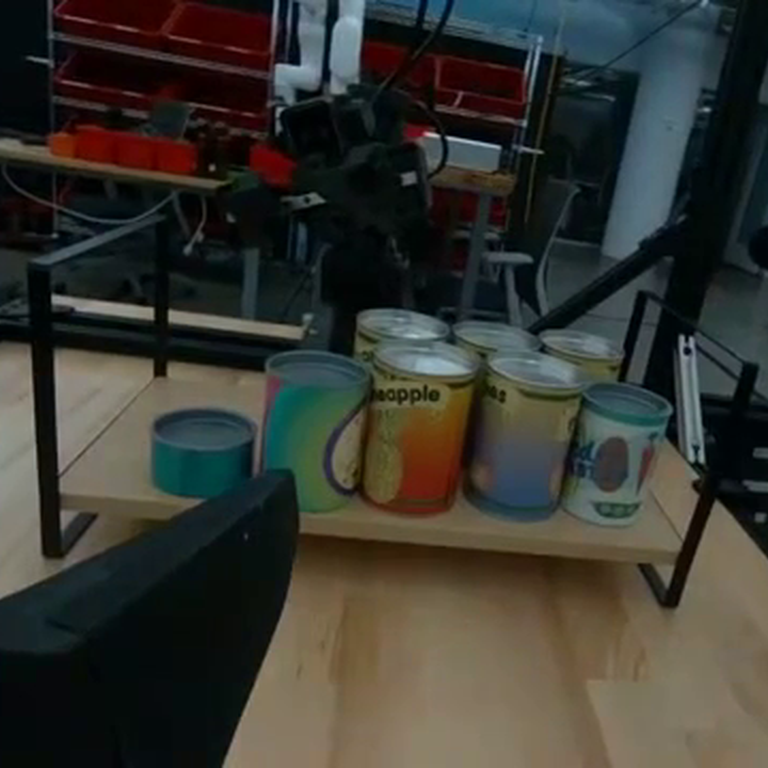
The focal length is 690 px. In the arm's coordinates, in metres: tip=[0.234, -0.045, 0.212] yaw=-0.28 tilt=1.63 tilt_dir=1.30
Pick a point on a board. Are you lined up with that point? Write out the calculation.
Board: at (397, 519)
Going straight down, the gripper lands: below the image
Offset right in the image ~ -0.037 m
Offset up in the image ~ 0.296 m
Image right, in the arm's axes = (cos(yaw), sin(yaw)) = (cos(-0.28), sin(-0.28)) = (0.961, -0.276)
Image up, in the arm's axes = (-sin(yaw), cos(yaw)) = (0.276, 0.961)
Move = offset right * image right + offset up * image up = -0.037 * (0.961, -0.276) + 0.296 * (0.276, 0.961) = (0.046, 0.295) m
New position = tip + move = (0.234, -0.045) + (0.046, 0.295) = (0.280, 0.250) m
Length of the move = sqrt(0.046**2 + 0.295**2) = 0.299 m
Lined up (within 0.02 m)? 0.299 >= 0.02, so no
